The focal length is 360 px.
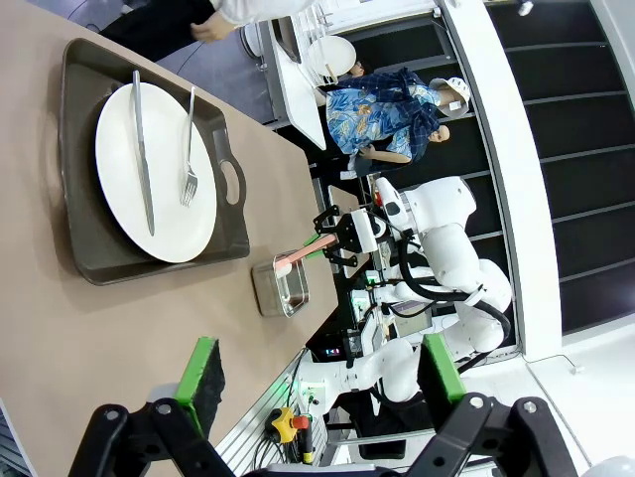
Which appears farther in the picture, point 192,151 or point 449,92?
point 449,92

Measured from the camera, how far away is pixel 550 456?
0.070m

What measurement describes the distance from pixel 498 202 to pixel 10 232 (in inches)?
193.67

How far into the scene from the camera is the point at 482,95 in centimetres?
402.5

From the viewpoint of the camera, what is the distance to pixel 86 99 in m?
0.345

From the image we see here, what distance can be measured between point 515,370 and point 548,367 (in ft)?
1.510

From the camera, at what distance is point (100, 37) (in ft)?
1.207

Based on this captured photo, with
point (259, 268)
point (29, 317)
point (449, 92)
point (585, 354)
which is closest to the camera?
point (29, 317)

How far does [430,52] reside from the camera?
14.269ft

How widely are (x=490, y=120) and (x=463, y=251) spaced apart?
420.5 cm

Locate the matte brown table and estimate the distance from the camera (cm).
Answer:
[61,378], 25.8 cm

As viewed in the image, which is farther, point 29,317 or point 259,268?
point 259,268

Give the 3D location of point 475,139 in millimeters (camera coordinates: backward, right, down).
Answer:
(-4342, 2119, -1389)

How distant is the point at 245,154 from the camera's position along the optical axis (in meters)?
0.782

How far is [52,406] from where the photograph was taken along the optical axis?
23.8cm

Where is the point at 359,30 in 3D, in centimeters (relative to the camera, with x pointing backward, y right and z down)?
(-449.6, 61.8, -304.3)

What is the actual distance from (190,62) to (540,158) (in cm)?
427.5

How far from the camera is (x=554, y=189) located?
404.6cm
